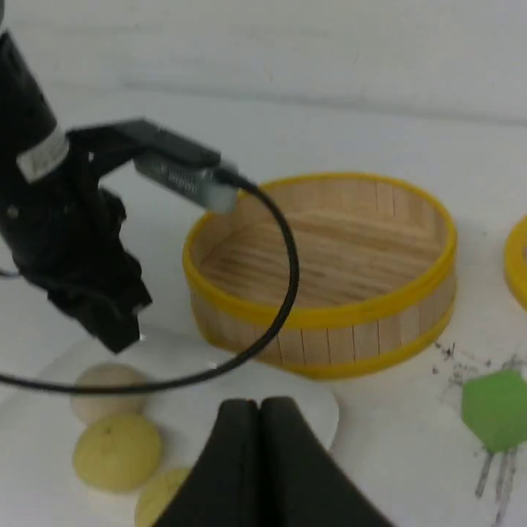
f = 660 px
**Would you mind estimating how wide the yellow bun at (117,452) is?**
0.053 m

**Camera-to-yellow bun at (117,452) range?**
0.401 m

